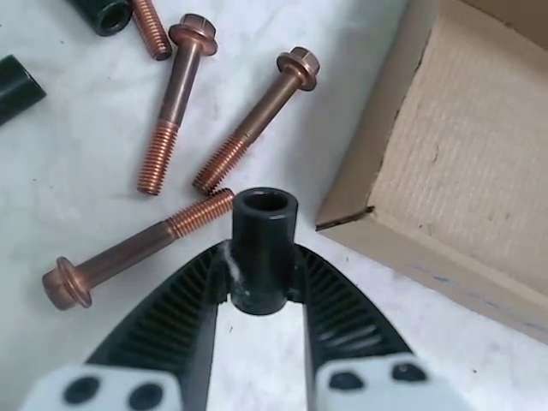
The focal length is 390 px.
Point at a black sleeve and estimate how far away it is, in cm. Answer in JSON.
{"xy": [264, 244], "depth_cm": 11.7}
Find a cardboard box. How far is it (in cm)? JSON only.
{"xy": [462, 128], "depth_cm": 21.7}
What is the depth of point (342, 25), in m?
0.203
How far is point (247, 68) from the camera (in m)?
0.191
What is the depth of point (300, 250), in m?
0.133
